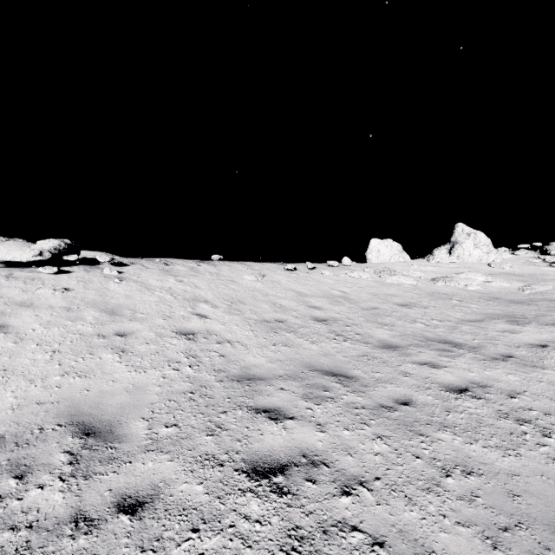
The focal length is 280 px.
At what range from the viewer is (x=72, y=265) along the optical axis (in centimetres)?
1059

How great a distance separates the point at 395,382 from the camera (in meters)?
5.47

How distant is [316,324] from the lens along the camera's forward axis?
8.45 meters

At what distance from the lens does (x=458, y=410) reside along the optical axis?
4.62 metres

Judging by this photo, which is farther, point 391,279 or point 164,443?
point 391,279

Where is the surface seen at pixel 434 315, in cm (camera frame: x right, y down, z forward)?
(570, 137, 1011)

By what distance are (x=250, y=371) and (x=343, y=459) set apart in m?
2.56

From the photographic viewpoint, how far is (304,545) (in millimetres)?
2404

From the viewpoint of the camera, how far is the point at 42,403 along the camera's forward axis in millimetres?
4062

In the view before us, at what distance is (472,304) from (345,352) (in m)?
7.64

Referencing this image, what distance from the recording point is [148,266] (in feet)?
40.4

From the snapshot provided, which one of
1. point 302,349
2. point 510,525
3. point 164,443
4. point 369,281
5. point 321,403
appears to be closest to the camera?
point 510,525

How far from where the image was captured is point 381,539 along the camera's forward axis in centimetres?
249

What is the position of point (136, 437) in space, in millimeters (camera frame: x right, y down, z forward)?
(-1787, 2029, 3520)

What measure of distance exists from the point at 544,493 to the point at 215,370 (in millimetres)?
4829

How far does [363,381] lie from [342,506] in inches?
112

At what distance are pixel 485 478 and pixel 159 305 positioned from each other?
300 inches

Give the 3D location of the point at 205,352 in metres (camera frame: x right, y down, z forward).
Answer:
(-1.57, 1.63, 6.02)

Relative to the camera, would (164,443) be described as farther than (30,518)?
Yes

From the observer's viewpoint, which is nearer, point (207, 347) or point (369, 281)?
point (207, 347)

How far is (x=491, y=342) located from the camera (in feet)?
25.5

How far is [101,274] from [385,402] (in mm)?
9774

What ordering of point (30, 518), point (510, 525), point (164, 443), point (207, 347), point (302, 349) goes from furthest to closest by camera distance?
point (302, 349)
point (207, 347)
point (164, 443)
point (510, 525)
point (30, 518)
